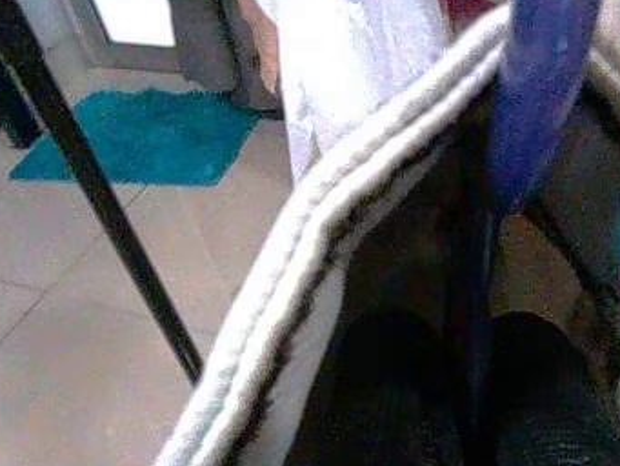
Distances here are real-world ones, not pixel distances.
The vector from pixel (339,219) to pixel (104,188) has a length of 22 inches.
From the viewpoint, pixel (104,188) is farther than pixel (331,288) by approximately 21 inches.
